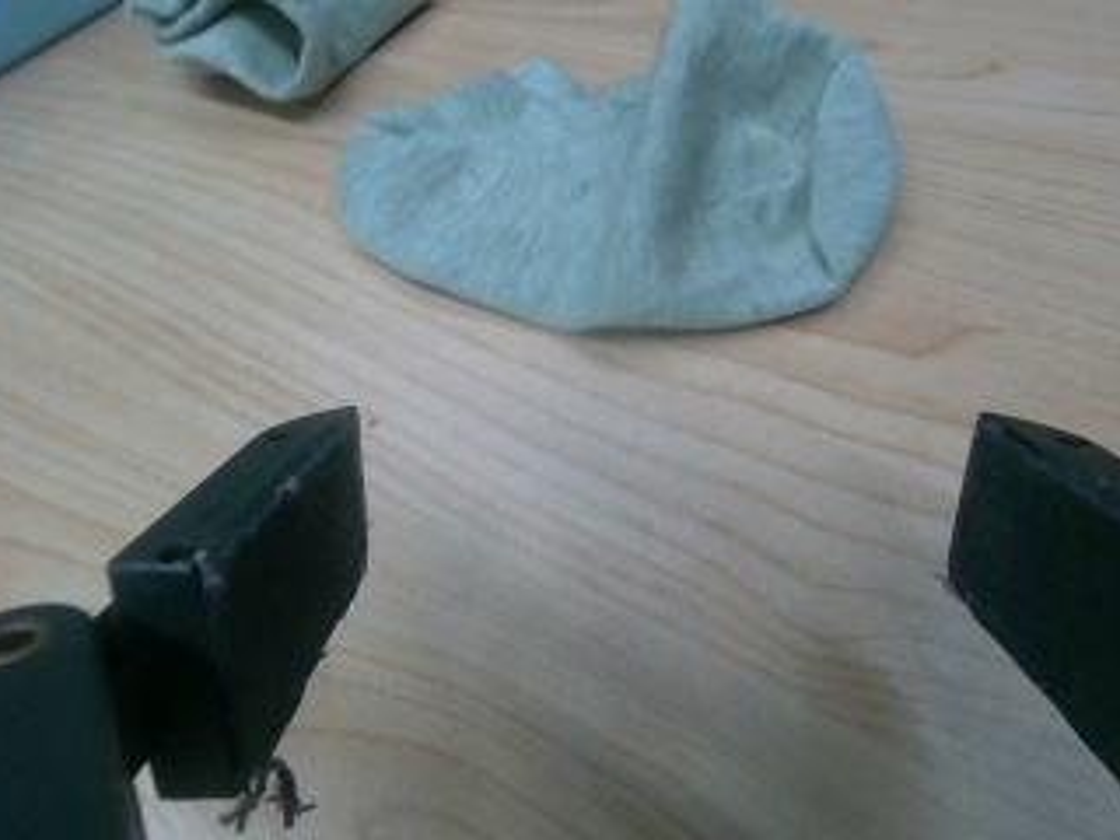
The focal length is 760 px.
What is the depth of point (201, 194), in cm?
20.0
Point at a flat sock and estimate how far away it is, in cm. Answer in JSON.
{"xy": [638, 183], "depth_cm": 15.6}
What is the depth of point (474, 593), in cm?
12.9
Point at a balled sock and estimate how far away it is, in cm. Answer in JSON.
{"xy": [274, 40], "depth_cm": 20.9}
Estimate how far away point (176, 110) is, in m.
0.23
